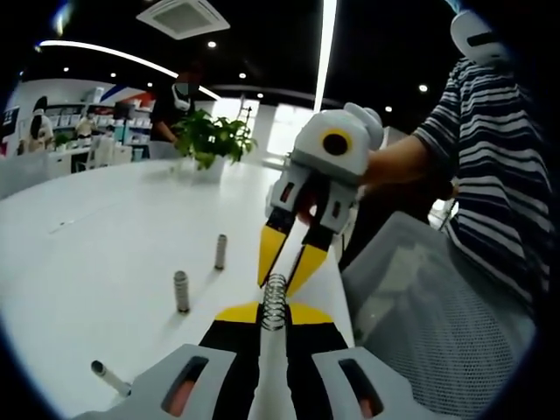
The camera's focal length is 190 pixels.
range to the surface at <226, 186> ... 784 mm
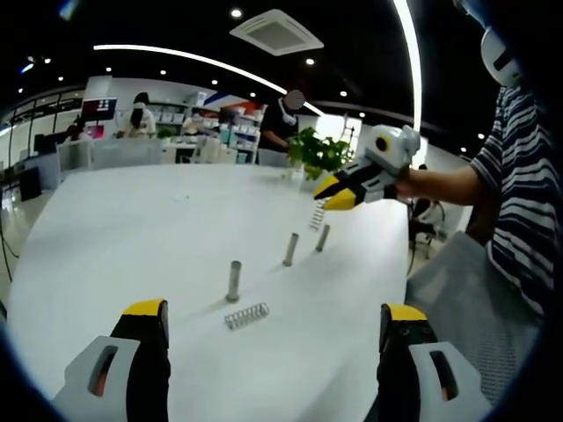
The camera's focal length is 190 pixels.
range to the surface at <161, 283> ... 202 mm
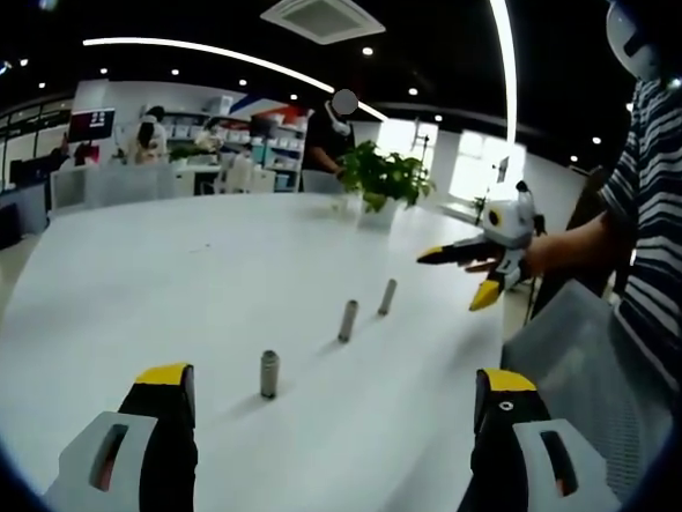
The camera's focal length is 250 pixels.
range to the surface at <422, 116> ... 4558 mm
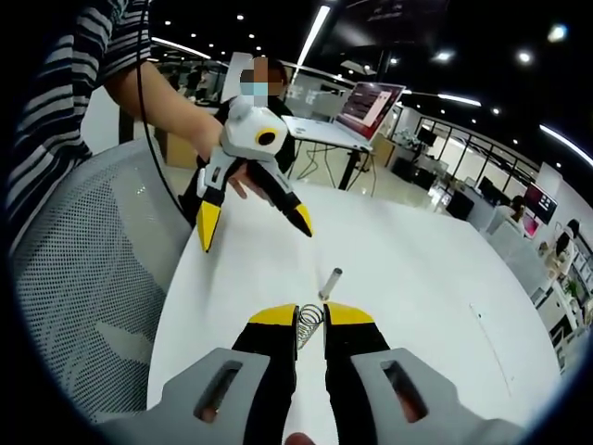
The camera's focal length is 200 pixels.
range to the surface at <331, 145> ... 544 mm
